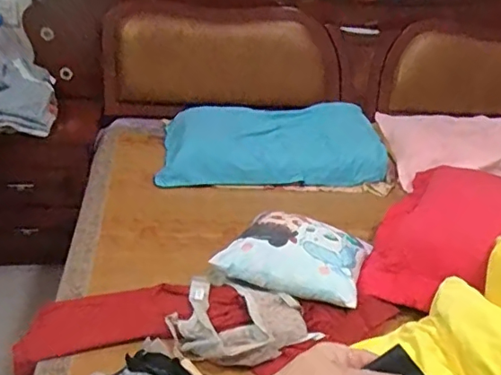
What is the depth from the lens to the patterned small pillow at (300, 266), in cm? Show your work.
Edges: (210, 258), (357, 299)
Actual span across the line of sight ≈ 33.6 cm
Apparent span = √((357 − 210)² + (299 − 258)²) = 153 px
Focal length ≈ 530 px
Distance = focal length × actual span ÷ apparent span = 530 × 33.6 ÷ 153 = 116.4 cm
